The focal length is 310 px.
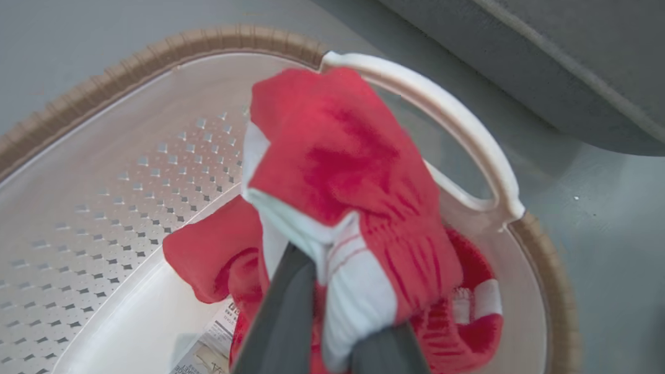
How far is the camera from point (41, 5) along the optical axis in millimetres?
293

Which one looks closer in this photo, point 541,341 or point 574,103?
point 541,341

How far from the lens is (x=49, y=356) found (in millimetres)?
182

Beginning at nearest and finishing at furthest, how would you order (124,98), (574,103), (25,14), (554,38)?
(124,98) → (554,38) → (574,103) → (25,14)

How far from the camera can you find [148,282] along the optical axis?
0.754 feet

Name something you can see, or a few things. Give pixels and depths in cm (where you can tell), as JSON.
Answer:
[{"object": "basket", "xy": [110, 75], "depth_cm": 11.5}, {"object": "red clothing", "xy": [347, 161]}, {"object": "paper label", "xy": [204, 363], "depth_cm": 22.8}]

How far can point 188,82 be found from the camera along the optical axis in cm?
14.1

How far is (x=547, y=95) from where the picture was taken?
0.853ft

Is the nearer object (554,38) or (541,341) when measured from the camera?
(541,341)

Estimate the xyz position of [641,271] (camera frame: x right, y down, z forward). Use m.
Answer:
(0.340, 0.093, 0.325)

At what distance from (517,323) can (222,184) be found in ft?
0.66

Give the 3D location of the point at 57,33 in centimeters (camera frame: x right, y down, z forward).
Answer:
(-28.0, -15.8, 28.8)

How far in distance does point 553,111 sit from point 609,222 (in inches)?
6.51

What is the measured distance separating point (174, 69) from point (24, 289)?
136mm

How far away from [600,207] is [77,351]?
0.51 m

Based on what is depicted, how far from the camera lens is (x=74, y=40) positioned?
0.947 ft

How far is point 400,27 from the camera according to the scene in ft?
1.19

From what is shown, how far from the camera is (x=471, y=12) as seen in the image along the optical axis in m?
0.24
